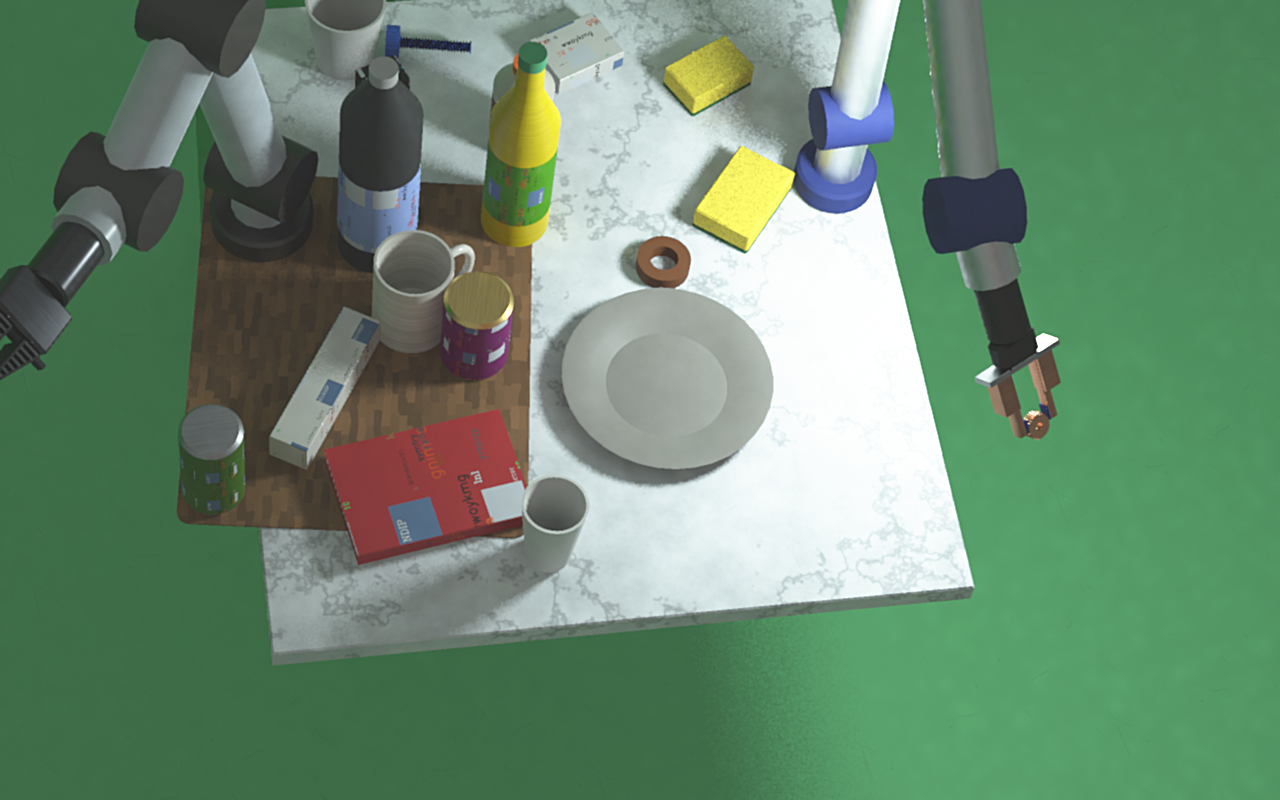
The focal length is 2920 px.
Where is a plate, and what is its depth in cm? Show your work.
Pixel: (667, 378)
Endpoints: (562, 378), (773, 378)
Size in the image = 773 - 562 = 211 px
True size: about 23.2 cm
Depth = focal length * true size / size in the image = 2920 * 23.2 / 211 = 321.1 cm
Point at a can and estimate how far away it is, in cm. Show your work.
Pixel: (211, 459)
Endpoints: (180, 460), (243, 458)
Size in the image = sqrt((243 - 180)^2 + (460 - 458)^2) = 63 px
True size: about 6.4 cm
Depth = focal length * true size / size in the image = 2920 * 6.4 / 63 = 296.6 cm
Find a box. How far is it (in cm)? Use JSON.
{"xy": [580, 52], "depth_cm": 339.5}
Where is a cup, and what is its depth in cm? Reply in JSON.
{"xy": [344, 34], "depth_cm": 328.1}
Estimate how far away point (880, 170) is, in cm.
430.9
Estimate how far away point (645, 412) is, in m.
3.173
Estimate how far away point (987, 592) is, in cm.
395.2
